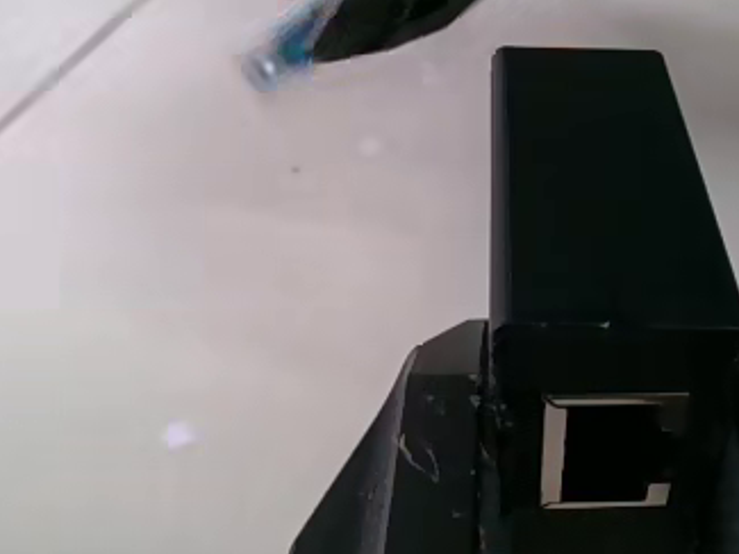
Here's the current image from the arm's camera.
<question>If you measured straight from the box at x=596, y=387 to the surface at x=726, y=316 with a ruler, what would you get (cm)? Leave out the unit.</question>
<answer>1.2</answer>
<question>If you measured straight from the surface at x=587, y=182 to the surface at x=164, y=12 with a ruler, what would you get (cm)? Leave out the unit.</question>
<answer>23.0</answer>
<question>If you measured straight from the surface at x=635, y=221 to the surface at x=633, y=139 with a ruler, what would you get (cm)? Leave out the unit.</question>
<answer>1.5</answer>
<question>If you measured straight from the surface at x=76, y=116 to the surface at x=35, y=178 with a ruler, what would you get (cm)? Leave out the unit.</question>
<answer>2.5</answer>
